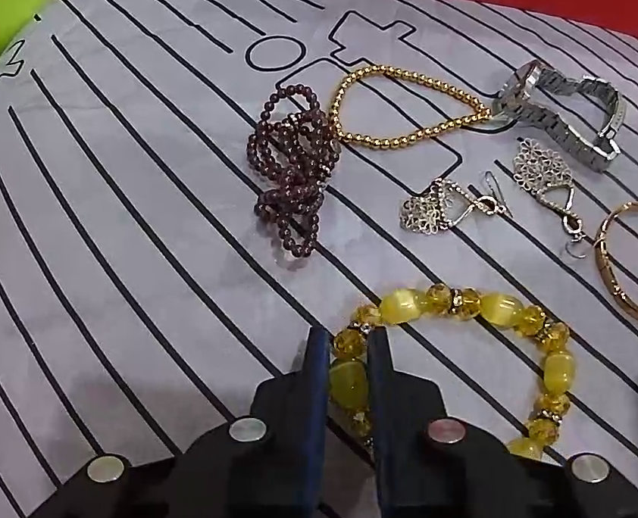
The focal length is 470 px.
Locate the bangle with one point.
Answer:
(623, 273)

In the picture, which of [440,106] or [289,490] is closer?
[289,490]

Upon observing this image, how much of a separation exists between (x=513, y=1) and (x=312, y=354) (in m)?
0.22

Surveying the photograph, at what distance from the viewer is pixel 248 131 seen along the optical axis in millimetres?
168

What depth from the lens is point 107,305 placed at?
13.7 cm

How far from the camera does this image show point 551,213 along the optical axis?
0.16 metres

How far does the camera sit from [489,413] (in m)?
0.12

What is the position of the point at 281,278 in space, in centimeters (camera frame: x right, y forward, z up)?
(-1.2, 14.4, -0.6)

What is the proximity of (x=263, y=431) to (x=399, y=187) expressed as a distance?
10.6cm

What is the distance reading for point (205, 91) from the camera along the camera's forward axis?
0.580 ft

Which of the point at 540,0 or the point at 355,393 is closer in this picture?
the point at 355,393

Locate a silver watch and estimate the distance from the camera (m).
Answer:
(565, 113), 0.180 m

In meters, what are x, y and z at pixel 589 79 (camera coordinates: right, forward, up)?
(0.128, 0.181, 0.083)

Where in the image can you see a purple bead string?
[289, 175]

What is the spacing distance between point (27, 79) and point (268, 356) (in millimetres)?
176

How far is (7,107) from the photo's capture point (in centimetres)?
17.2

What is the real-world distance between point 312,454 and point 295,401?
0.01m

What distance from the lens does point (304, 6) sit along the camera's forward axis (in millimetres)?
207

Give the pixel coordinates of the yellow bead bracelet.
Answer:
(487,307)

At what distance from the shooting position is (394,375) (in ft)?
0.31

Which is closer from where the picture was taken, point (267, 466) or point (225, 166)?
point (267, 466)

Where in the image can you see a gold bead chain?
[408, 113]
